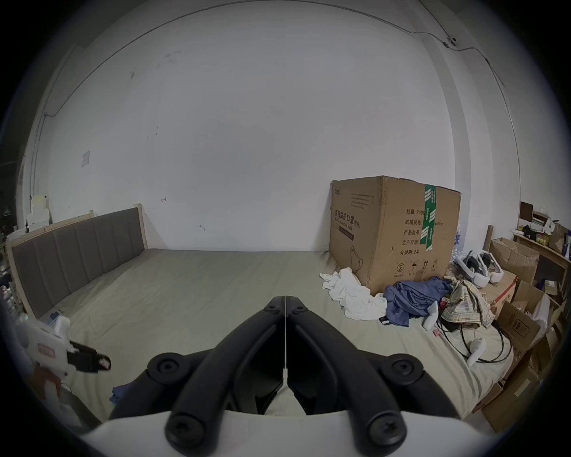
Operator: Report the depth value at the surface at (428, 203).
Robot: Around 0.527 meters.
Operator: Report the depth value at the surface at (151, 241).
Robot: Around 1.149 meters.
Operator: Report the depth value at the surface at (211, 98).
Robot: Around 0.925 meters.
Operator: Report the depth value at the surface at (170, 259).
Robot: Around 0.952 meters.
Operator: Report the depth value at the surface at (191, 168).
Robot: Around 1.045 meters.
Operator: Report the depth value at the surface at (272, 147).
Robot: Around 1.041 meters.
